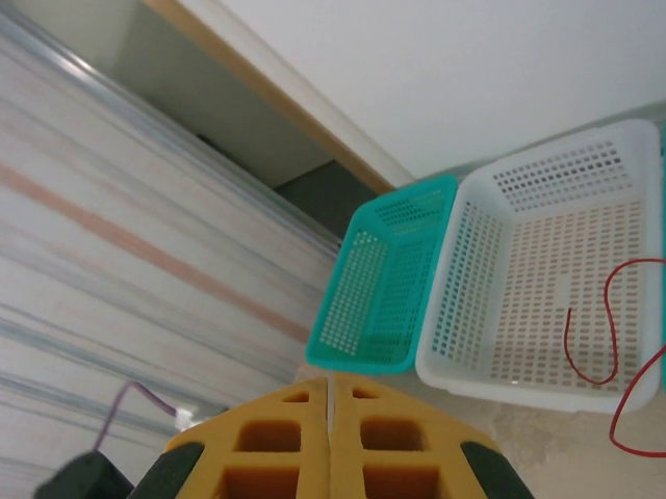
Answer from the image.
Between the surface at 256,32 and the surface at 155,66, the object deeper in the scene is the surface at 155,66.
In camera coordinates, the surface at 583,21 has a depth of 48 centimetres.
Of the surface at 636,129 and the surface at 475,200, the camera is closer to the surface at 636,129.
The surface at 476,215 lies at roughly 65 centimetres from the camera.
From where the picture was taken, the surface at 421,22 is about 55 centimetres away.
